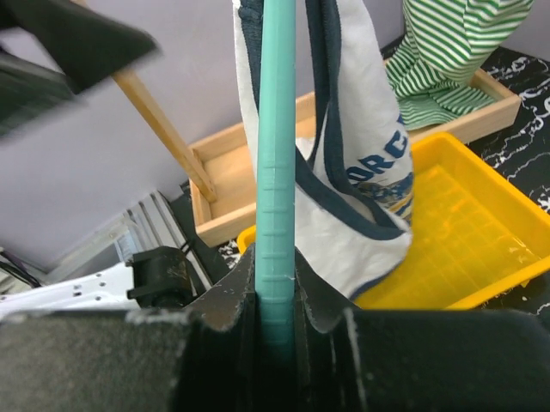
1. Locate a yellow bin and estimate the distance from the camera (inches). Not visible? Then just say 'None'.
column 469, row 232, 19 inches
